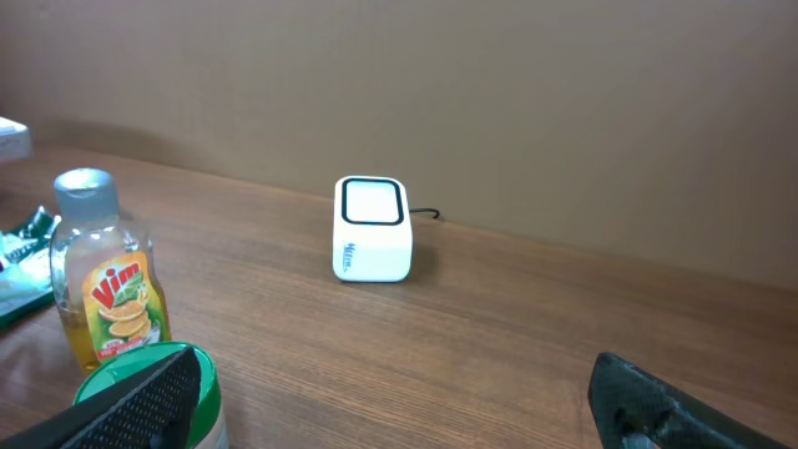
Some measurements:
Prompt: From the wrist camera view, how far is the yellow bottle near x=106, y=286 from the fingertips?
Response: 258 millimetres

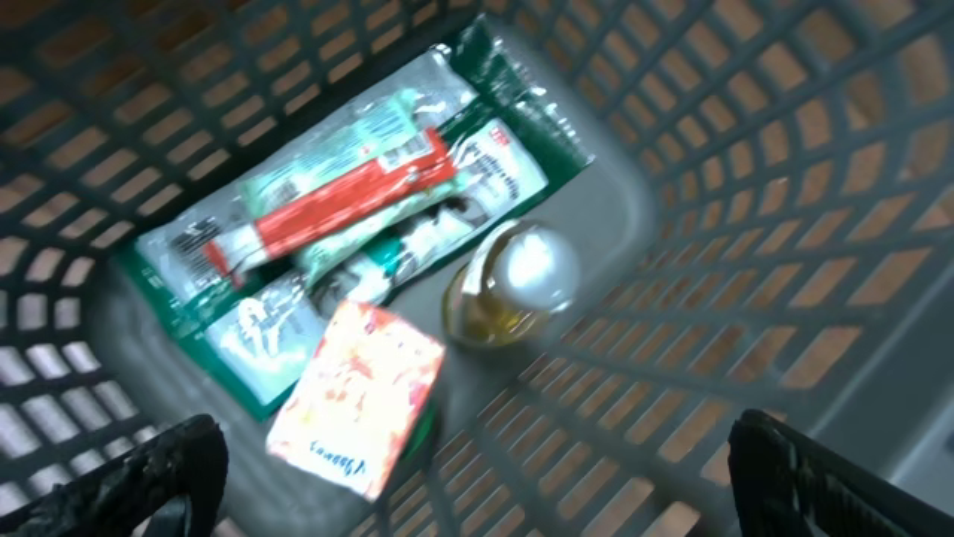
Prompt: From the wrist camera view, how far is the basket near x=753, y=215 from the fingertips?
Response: 224 millimetres

